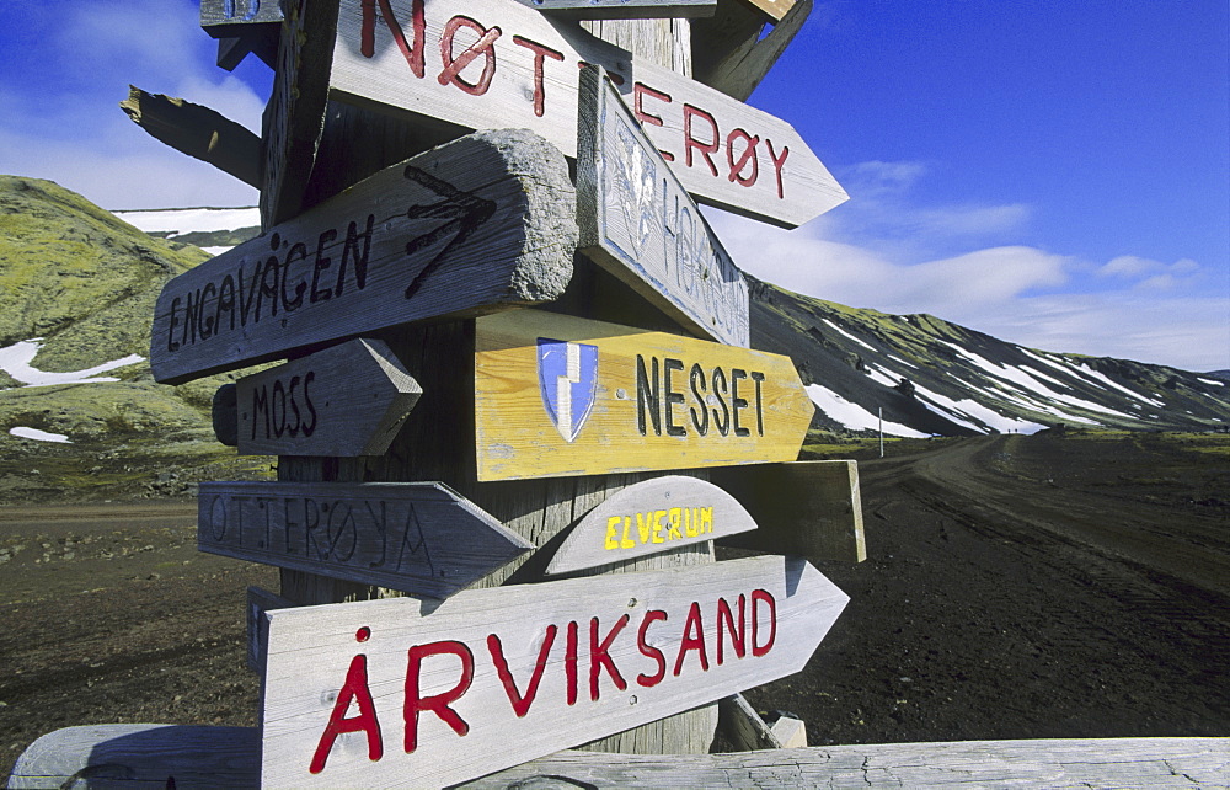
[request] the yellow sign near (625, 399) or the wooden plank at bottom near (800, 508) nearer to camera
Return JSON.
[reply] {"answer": "yellow sign"}
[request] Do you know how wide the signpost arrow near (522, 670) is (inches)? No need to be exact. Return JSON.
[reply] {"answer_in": 8}
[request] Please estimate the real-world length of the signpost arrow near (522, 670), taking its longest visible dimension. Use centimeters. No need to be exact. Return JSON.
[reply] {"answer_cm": 69}
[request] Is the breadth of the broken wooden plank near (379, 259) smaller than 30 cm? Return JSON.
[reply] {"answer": true}
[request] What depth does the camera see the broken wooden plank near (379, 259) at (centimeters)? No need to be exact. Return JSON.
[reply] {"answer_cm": 92}
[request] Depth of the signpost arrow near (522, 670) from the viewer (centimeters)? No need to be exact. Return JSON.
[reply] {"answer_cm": 93}
